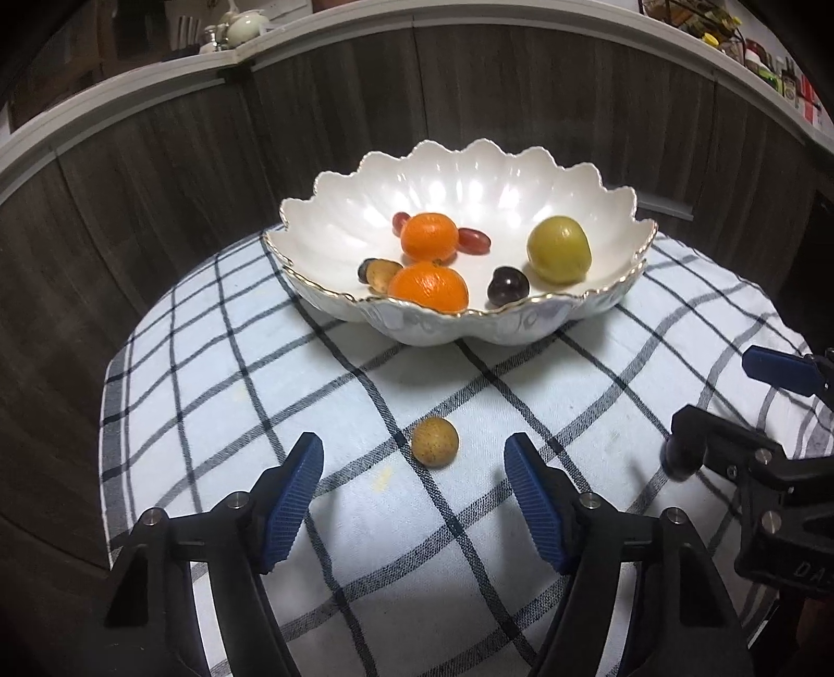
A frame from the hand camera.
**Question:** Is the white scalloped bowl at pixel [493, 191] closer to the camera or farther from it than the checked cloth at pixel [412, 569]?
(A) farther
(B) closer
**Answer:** A

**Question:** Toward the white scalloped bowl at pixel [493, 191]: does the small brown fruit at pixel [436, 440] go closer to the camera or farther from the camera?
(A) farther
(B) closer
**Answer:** A

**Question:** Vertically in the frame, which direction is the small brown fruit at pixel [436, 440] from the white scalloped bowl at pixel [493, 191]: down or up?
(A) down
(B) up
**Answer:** A

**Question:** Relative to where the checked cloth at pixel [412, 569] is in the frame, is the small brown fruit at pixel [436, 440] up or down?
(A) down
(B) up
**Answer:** B

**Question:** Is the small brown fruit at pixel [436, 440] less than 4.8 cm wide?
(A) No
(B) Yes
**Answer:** B

